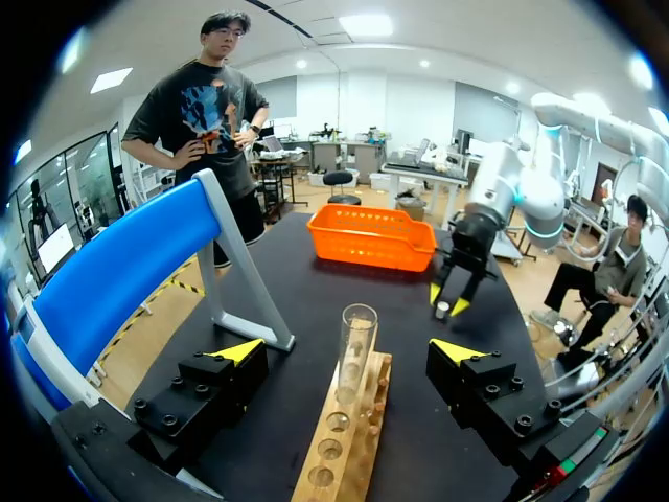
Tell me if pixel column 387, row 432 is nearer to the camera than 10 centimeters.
No
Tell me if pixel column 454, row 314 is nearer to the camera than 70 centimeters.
Yes
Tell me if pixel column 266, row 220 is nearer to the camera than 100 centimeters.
No
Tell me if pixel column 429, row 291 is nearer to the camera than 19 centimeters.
No
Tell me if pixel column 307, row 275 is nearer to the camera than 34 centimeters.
No
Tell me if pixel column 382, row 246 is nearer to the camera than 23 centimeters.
No
